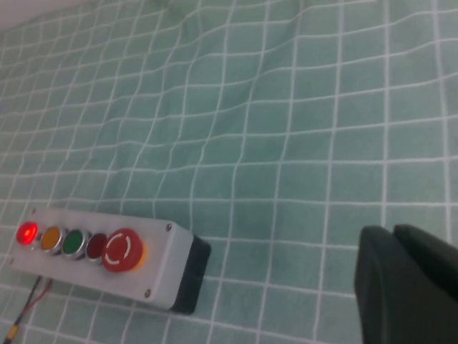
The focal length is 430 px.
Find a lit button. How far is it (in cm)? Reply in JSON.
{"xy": [28, 233], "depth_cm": 44.3}
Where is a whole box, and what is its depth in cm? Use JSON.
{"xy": [154, 265], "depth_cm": 37.2}
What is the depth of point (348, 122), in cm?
41.9
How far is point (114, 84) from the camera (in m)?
0.637
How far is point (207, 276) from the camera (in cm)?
41.8
